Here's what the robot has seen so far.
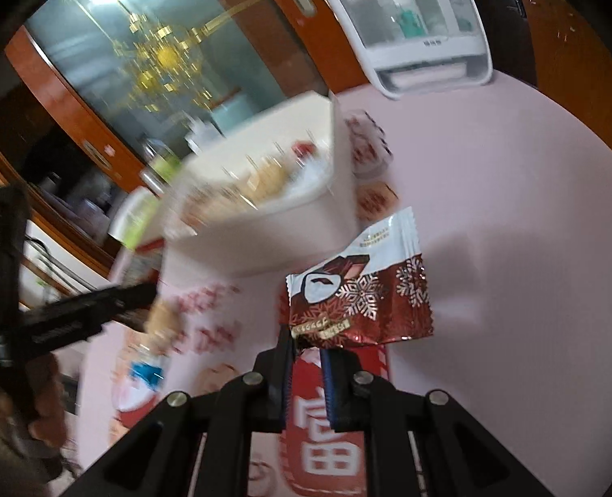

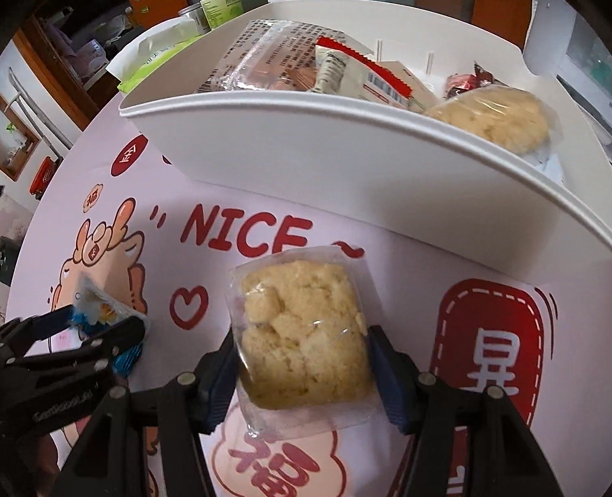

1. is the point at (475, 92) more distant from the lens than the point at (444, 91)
No.
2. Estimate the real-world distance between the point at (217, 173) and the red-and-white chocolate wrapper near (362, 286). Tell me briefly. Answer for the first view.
Roughly 43.9 centimeters.
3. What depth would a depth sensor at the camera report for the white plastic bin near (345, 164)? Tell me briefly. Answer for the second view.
Around 10.1 centimeters.
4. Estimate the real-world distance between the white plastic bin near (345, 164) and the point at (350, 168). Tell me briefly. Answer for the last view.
Close to 0.3 centimeters.
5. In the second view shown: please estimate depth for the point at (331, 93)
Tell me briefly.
Looks like 9.9 centimeters.
